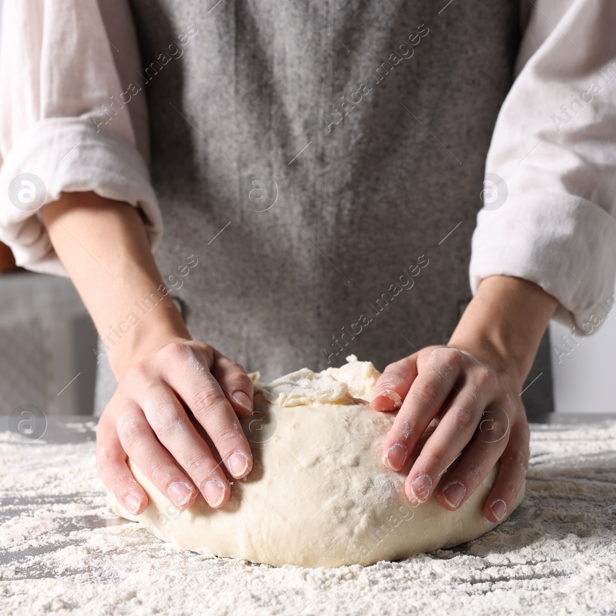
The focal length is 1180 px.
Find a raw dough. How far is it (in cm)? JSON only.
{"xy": [318, 486], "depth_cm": 73.0}
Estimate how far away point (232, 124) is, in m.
0.962
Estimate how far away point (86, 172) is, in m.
0.866
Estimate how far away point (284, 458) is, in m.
0.741
